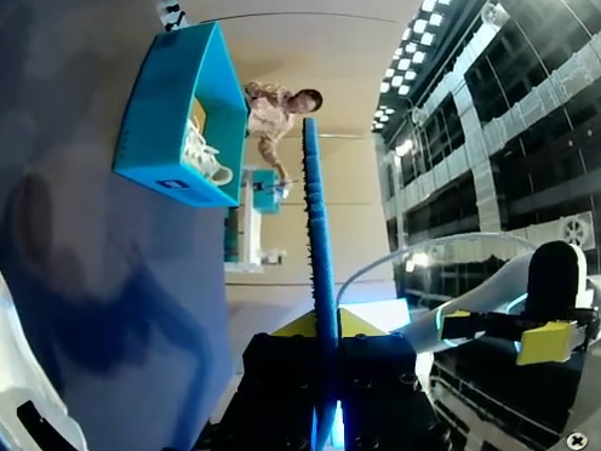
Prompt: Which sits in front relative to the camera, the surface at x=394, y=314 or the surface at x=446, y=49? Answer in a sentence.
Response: Between the surface at x=394, y=314 and the surface at x=446, y=49, the one that comes first in depth is the surface at x=394, y=314.

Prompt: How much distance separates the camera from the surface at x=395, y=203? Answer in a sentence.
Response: Measured from the camera, the surface at x=395, y=203 is 22.3 ft away.

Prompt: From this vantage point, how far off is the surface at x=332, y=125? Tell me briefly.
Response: The depth of the surface at x=332, y=125 is 9.2 ft.

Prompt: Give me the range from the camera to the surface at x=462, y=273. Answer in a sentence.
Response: As far as I can tell, the surface at x=462, y=273 is 15.5 ft from the camera.

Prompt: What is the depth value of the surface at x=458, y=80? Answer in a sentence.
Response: Measured from the camera, the surface at x=458, y=80 is 14.0 ft away.

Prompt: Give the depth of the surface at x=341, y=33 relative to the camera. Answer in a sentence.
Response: The camera is separated from the surface at x=341, y=33 by 5.2 ft.

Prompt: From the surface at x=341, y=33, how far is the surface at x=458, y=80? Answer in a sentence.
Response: The surface at x=458, y=80 lies at a distance from the surface at x=341, y=33 of about 14.9 ft.

